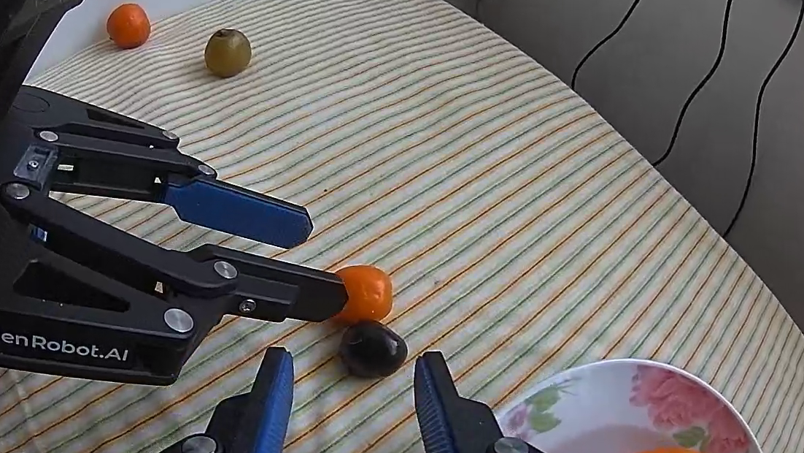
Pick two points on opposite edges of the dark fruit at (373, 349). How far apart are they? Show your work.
Actual size: about 2.1 cm
Edges: (366, 378), (380, 324)
Size in the image = sqrt((380 - 366)^2 + (378 - 324)^2) = 56 px
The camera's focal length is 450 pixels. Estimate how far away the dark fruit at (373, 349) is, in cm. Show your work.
Distance = focal length * actual size / size in the image = 450 * 2.1 / 56 = 16.9 cm
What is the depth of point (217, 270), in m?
0.12
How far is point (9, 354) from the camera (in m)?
0.07
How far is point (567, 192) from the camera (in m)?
0.23
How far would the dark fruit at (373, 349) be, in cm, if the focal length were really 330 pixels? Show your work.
Distance = focal length * actual size / size in the image = 330 * 2.1 / 56 = 12.4 cm
